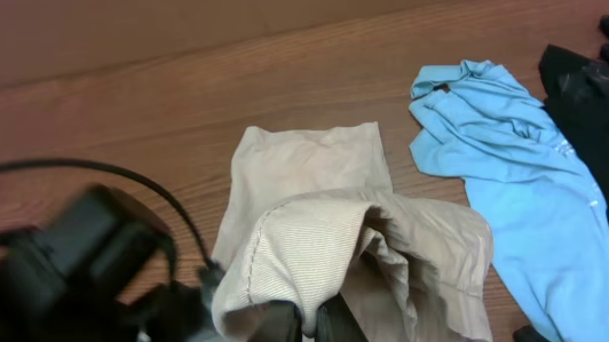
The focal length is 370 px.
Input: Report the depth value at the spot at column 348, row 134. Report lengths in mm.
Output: 562 mm from the camera.
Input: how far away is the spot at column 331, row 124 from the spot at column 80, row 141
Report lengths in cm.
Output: 45.5 cm
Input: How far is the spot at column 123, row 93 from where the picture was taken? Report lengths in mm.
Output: 687 mm.
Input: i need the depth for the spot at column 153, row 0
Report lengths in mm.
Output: Looks like 574 mm.
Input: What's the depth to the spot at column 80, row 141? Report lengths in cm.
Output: It's 66.8 cm away.
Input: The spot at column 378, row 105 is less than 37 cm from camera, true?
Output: nope
